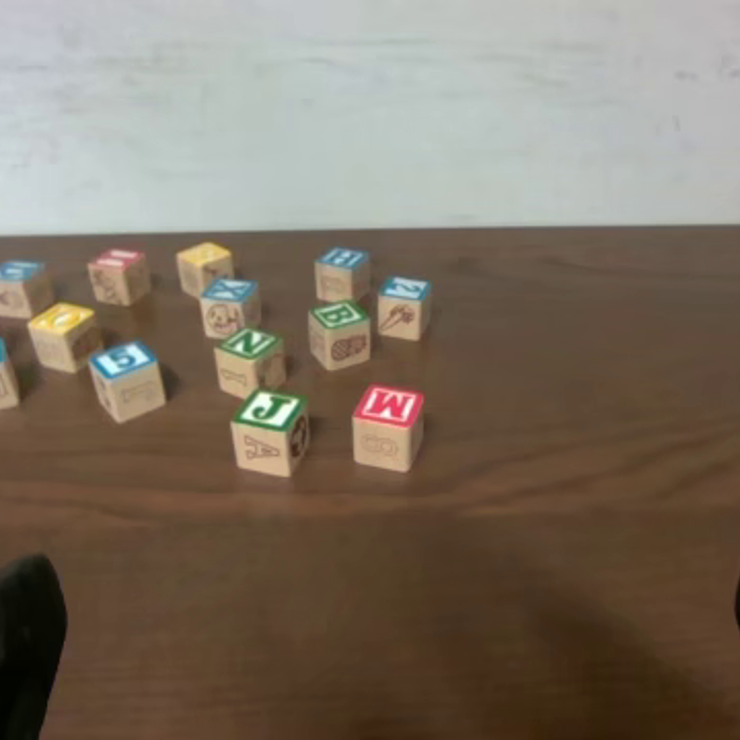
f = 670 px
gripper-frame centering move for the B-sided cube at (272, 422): 5.7 cm to the left / 9.0 cm down.
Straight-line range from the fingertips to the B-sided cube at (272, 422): 23.9 cm.
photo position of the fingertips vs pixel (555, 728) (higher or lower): Higher.
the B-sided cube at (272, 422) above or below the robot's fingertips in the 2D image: Above.
